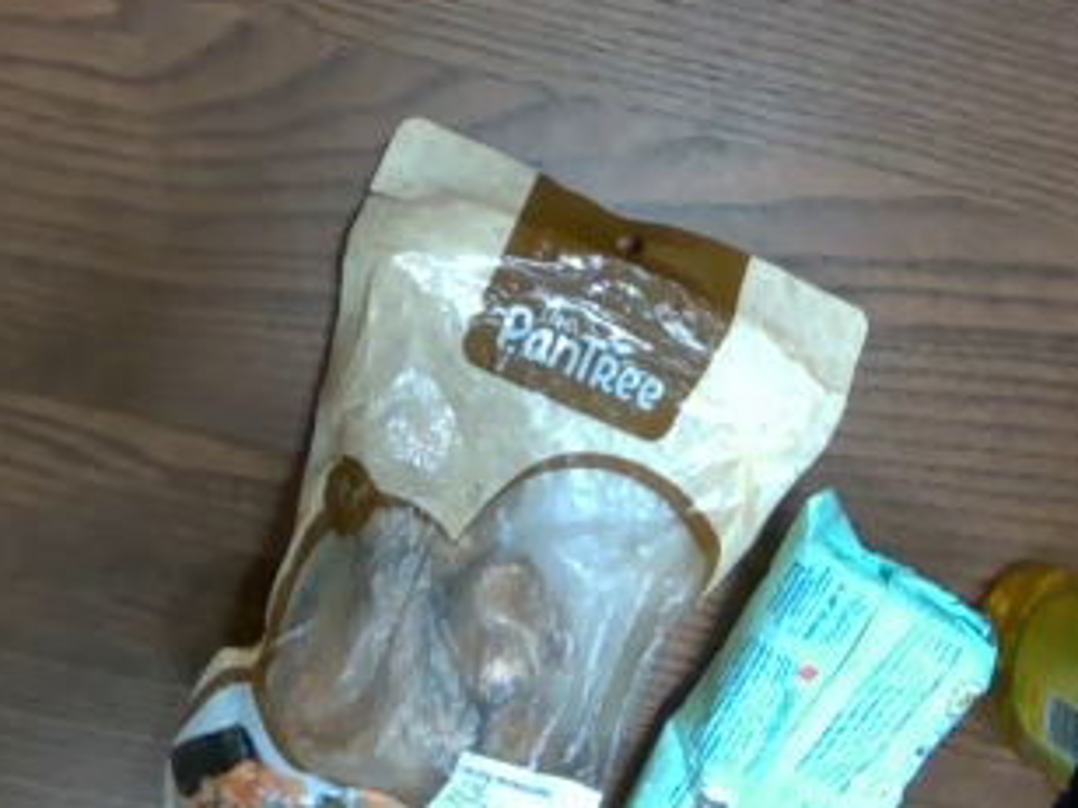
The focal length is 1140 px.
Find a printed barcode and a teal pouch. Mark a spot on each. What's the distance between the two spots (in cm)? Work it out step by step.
Printed barcode: at (1065, 722), depth ≈ 31.6 cm
Teal pouch: at (855, 666), depth ≈ 33.7 cm
Offset across the image ≈ 5.3 cm
Depth offset = 33.7 - 31.6 = 2.1 cm
Total distance = √(offset across the image² + depth offset²) = √(5.3² + 2.1²) = 5.7 cm
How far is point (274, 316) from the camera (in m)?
0.344
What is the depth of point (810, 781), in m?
0.349
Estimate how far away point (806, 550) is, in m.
0.333
